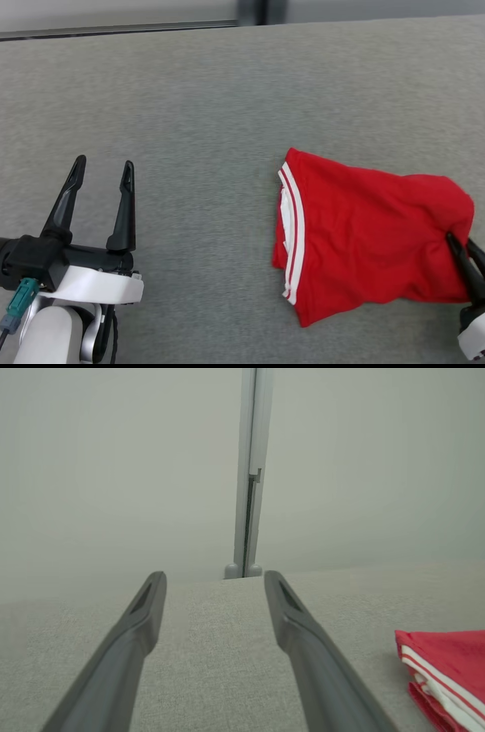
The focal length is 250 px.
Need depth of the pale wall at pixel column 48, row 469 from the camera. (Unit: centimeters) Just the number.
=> 51
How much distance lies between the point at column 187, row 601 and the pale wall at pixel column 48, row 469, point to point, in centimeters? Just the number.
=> 47
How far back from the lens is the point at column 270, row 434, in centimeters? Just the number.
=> 60
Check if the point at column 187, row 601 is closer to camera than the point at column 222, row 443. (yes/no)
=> Yes.
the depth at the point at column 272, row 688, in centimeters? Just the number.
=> 21
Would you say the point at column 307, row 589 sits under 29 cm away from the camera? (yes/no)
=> No.
